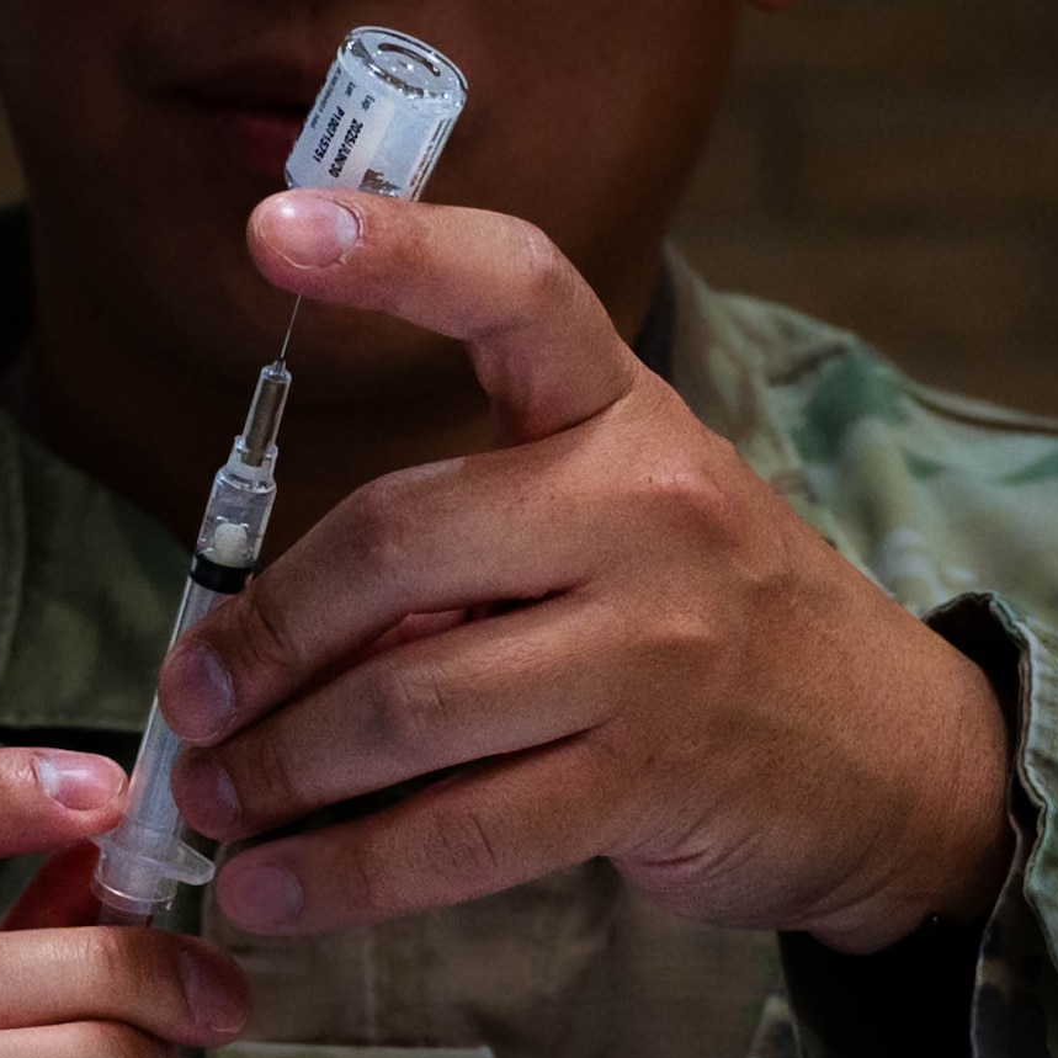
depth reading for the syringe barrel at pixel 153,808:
70.1cm
